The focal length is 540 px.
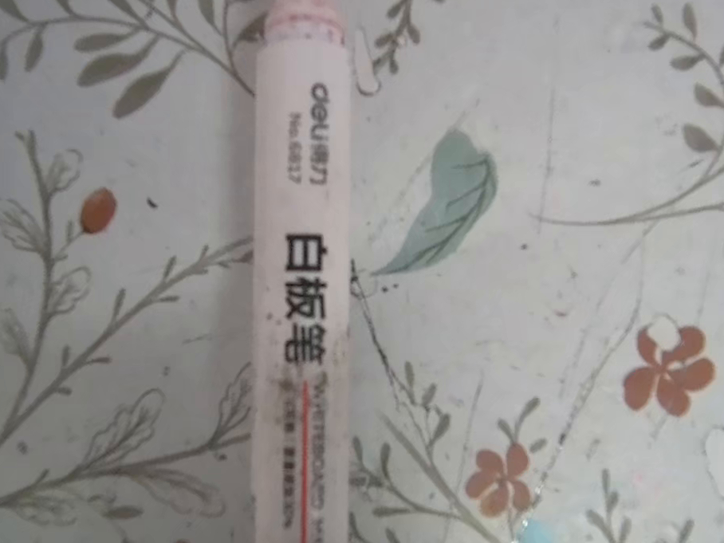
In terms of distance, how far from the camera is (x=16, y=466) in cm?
8.9

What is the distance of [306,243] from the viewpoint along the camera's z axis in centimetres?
8.2

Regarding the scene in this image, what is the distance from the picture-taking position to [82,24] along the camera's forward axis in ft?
0.30

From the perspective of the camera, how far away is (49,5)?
0.09 meters

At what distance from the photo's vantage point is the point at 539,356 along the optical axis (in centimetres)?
10.1

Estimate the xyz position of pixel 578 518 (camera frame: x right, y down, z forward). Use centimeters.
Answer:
(3.9, 4.3, 10.2)

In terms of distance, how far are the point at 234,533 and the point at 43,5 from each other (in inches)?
3.72

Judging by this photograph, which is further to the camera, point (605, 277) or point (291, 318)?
point (605, 277)

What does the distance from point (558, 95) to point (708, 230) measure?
36mm

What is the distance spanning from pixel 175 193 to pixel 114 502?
2.11 inches

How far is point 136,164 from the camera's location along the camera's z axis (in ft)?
0.30

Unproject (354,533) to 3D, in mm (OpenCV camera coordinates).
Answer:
(-2, 45, 97)

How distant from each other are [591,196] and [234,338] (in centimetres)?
6.9

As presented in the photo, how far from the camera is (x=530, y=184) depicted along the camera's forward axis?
102mm

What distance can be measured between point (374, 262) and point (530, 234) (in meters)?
0.03

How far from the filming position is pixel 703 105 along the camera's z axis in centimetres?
10.6

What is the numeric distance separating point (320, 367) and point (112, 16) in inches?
2.69

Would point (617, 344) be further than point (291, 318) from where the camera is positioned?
Yes

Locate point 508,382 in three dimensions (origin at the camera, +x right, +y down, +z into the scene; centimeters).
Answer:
(2.6, 1.9, 10.1)

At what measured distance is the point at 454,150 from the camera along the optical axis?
0.10 m
